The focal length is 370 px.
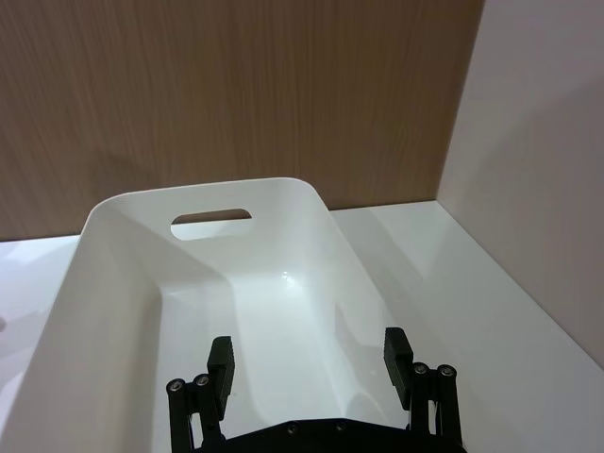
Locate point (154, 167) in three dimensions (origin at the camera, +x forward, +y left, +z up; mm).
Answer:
(448, 177, 72)

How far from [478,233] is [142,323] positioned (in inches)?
15.61

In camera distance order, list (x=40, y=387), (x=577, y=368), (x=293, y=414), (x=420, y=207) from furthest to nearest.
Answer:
1. (x=420, y=207)
2. (x=577, y=368)
3. (x=293, y=414)
4. (x=40, y=387)

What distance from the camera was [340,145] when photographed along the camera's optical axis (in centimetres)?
47.6

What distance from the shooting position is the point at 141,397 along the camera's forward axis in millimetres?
296

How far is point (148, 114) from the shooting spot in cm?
41.2

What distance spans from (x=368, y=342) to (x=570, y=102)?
274mm

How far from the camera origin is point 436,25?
1.348ft

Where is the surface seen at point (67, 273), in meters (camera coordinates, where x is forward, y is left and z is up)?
(0.233, 0.147, -0.029)

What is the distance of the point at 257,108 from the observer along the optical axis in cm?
43.0

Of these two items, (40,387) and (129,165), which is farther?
(129,165)

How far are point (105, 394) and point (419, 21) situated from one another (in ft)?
1.478

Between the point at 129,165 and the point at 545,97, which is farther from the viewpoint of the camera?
the point at 129,165

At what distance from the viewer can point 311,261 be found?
0.365m

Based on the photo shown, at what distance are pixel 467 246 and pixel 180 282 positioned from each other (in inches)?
13.62

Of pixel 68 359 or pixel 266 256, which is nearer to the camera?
pixel 68 359

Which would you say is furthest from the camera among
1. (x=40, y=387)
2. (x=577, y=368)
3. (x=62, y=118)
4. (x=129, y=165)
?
(x=129, y=165)

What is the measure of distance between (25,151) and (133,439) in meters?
0.334

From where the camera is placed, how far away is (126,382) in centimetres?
29.5

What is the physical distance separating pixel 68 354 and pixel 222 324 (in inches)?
6.94

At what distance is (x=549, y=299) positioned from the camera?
35.9cm

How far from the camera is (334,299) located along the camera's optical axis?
0.317 metres

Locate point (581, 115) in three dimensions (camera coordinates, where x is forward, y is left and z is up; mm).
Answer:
(304, -232, 92)
